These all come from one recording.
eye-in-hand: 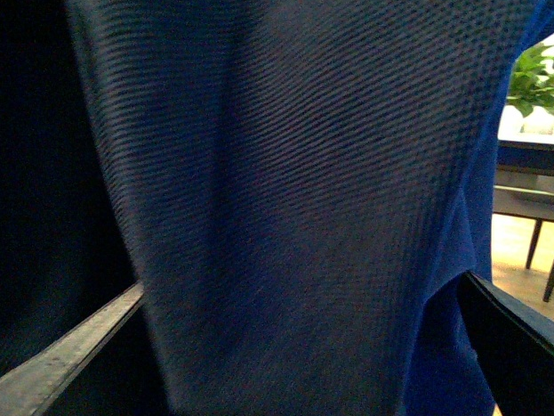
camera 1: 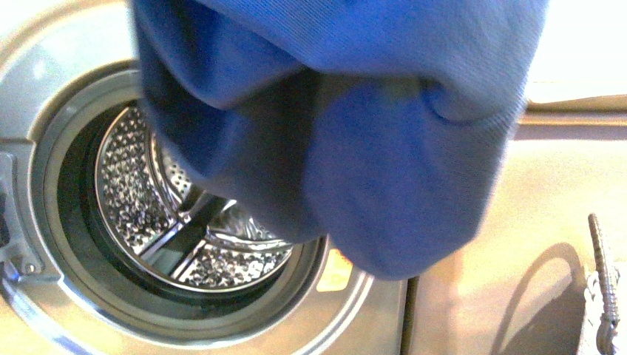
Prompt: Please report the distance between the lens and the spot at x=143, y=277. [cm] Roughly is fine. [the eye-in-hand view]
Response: about 7 centimetres

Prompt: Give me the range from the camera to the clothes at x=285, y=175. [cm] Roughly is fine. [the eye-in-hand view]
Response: about 7 centimetres

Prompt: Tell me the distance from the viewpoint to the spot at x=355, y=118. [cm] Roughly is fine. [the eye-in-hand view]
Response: about 6 centimetres

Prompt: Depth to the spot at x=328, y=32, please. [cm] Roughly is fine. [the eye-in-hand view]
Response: about 6 centimetres

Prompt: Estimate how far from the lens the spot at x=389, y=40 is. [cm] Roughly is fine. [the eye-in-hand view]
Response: about 6 centimetres

